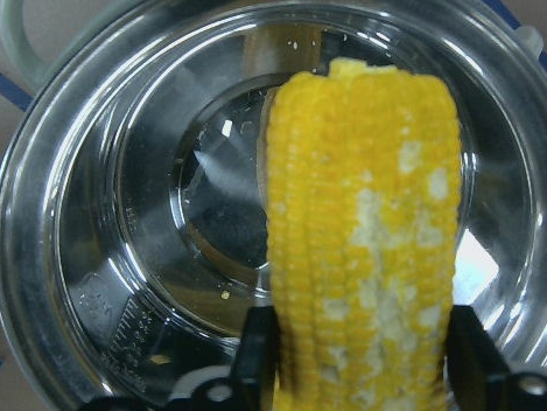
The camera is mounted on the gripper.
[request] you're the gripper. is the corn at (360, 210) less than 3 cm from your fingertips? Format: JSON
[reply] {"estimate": false}
